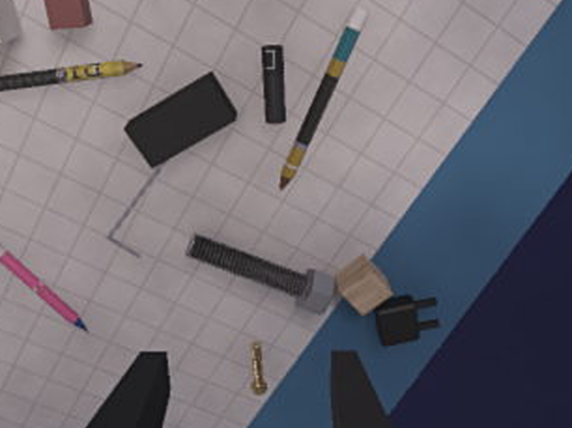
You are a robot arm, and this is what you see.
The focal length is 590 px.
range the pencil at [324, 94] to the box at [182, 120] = 96 mm
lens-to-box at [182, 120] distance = 384 mm
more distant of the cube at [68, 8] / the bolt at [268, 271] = The bolt
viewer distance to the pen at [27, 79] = 380 mm
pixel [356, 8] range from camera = 376 mm
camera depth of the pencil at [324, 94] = 396 mm
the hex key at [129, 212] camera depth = 432 mm
